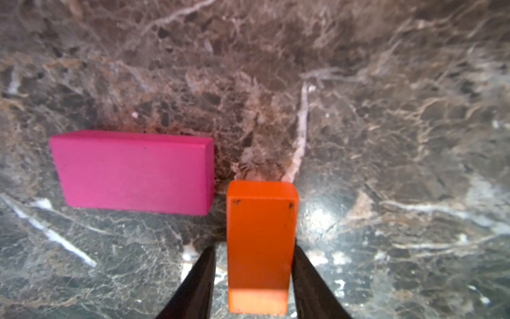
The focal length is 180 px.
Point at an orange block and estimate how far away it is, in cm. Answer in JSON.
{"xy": [263, 204], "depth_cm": 7.1}
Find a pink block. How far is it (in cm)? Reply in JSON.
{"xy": [119, 171], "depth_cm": 7.0}
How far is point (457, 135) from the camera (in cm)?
7.6
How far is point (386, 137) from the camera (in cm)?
7.7
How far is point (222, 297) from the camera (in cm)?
10.6
